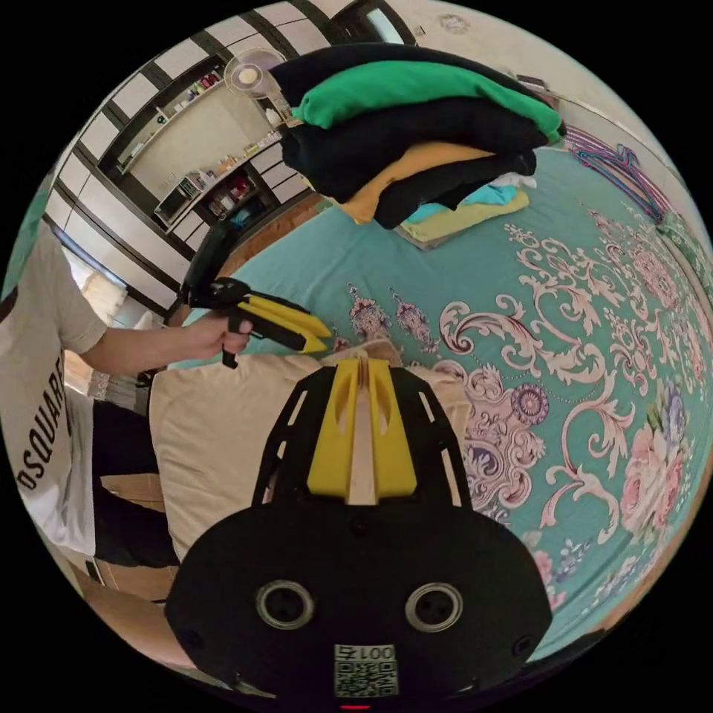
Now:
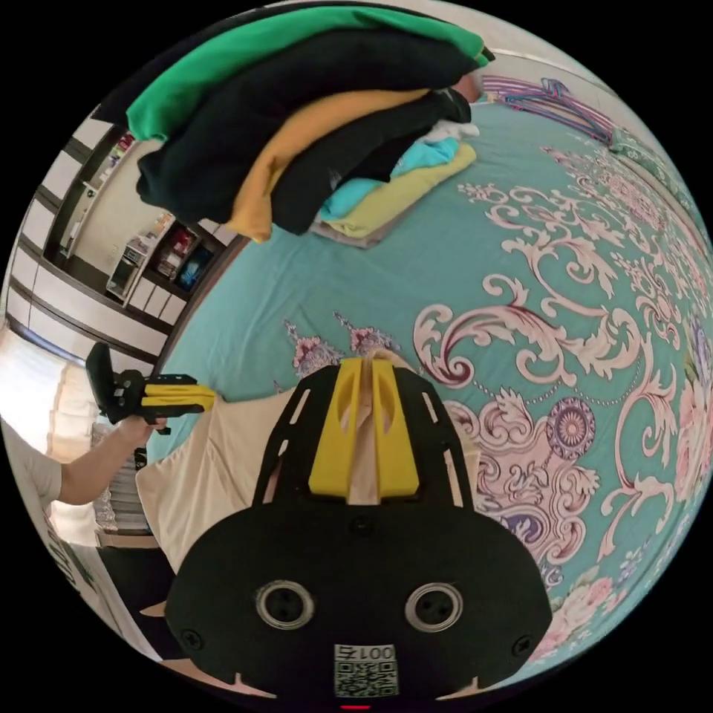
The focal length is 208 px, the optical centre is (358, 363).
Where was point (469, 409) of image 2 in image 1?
[464, 369]
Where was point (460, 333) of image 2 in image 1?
[471, 323]
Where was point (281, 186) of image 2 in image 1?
[386, 194]
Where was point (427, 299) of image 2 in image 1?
[455, 297]
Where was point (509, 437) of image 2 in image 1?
[485, 393]
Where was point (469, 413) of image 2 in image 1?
[463, 371]
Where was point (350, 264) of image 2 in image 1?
[409, 257]
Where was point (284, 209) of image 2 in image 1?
[383, 211]
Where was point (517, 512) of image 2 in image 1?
[481, 446]
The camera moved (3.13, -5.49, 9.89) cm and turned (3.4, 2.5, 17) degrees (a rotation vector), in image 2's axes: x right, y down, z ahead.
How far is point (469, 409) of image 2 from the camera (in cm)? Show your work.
Match in image 1: (464, 369)
Lens distortion: too large to triangulate
Depth ≈ 16.1 cm
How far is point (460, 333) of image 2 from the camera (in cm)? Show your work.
Match in image 1: (471, 323)
Lens distortion: too large to triangulate
Depth ≈ 18.4 cm
